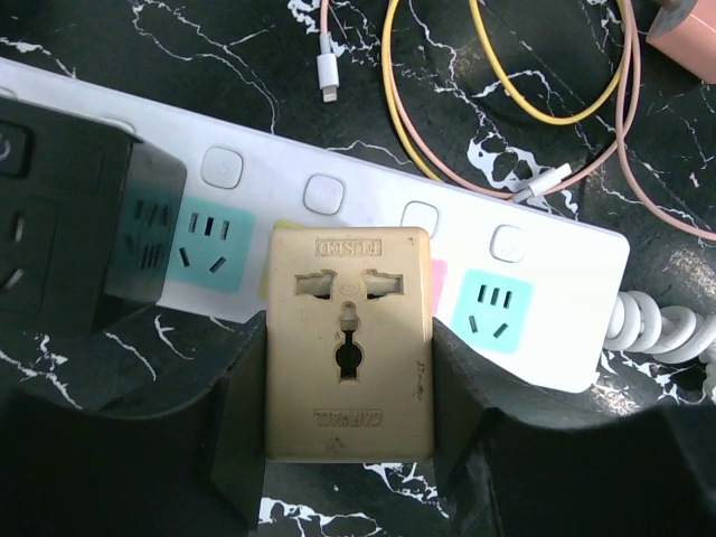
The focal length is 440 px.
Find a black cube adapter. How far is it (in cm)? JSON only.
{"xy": [91, 195], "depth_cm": 11.2}
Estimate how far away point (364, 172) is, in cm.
18.0
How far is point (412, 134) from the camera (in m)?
0.210
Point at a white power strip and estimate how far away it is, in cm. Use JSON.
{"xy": [526, 279], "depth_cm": 19.5}
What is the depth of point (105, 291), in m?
0.117
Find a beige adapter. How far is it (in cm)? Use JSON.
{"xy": [349, 363], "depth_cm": 12.3}
